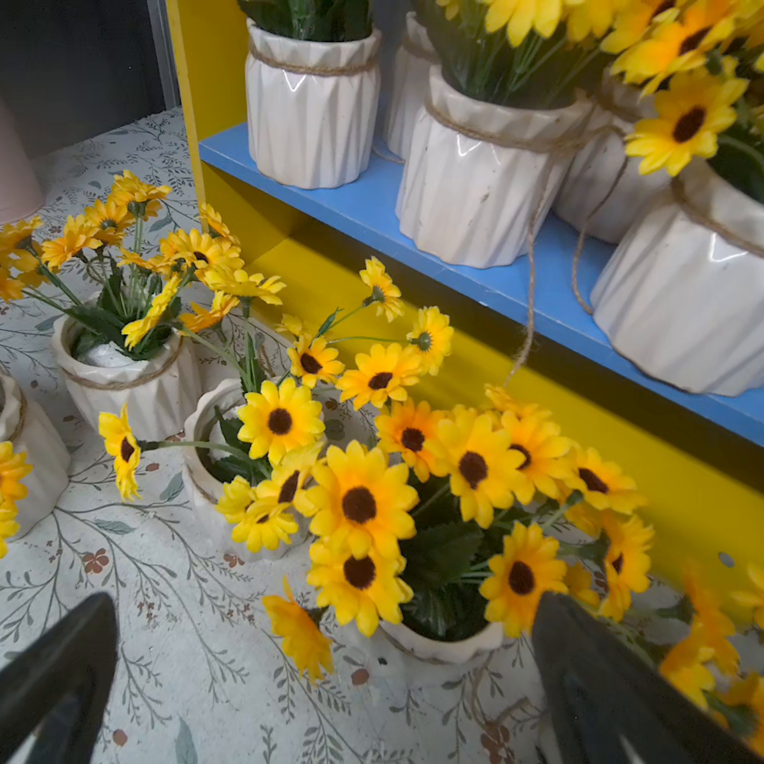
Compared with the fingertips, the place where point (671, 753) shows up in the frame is lower.
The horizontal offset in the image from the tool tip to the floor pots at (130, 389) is 136 millimetres to the left.
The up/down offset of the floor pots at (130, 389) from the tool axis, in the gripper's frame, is 47 millimetres down.
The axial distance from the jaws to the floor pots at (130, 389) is 185 millimetres.
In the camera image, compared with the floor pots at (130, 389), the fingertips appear lower.
